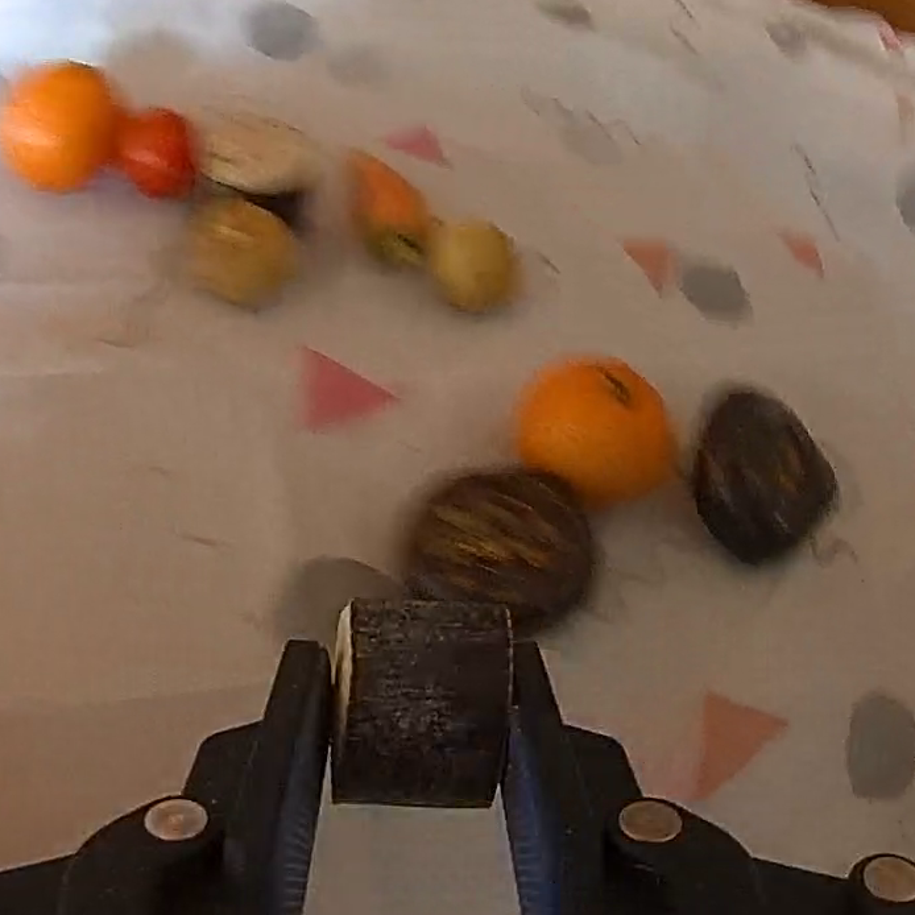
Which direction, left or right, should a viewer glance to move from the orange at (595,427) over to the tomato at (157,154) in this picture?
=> left
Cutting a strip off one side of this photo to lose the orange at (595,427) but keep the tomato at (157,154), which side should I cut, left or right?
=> right
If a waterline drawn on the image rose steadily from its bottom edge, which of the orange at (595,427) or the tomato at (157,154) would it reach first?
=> the orange
